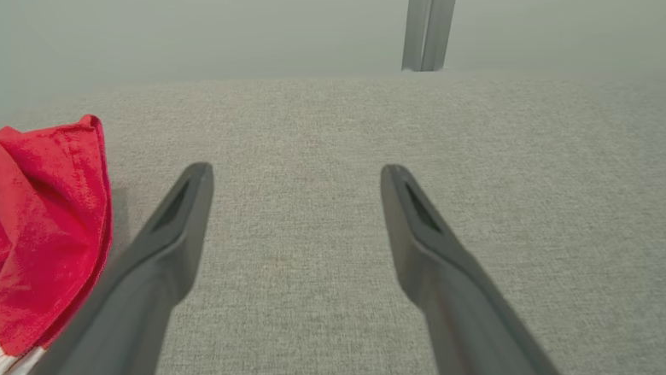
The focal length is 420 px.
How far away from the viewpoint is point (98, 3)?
0.633m

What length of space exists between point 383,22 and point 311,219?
54.4 centimetres

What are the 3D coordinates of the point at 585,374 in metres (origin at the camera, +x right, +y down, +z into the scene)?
(0.108, 0.081, 0.197)

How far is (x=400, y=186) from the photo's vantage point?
0.099 m

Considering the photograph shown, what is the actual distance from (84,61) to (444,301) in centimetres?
81.3

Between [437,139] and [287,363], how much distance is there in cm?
20.4

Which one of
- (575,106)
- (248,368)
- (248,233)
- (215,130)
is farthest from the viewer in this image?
(575,106)

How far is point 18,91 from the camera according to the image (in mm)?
717

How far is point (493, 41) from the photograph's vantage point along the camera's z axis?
0.739m

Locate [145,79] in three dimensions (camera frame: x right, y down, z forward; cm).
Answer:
(-34.6, -20.0, 72.5)

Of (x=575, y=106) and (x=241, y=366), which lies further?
(x=575, y=106)

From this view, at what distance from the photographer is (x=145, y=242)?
7.7 cm

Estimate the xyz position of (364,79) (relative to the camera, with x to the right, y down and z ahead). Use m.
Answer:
(0.032, -0.112, 0.434)

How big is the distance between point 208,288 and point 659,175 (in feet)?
0.981

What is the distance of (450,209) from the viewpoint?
0.876ft

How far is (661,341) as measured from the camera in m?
0.209

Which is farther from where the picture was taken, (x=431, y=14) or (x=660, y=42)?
(x=660, y=42)

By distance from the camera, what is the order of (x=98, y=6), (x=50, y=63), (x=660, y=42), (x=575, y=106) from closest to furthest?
1. (x=575, y=106)
2. (x=98, y=6)
3. (x=50, y=63)
4. (x=660, y=42)

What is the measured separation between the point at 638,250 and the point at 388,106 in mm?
203

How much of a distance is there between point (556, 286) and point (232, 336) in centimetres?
16.4

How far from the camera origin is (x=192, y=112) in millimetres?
367

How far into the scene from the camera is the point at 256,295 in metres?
0.217
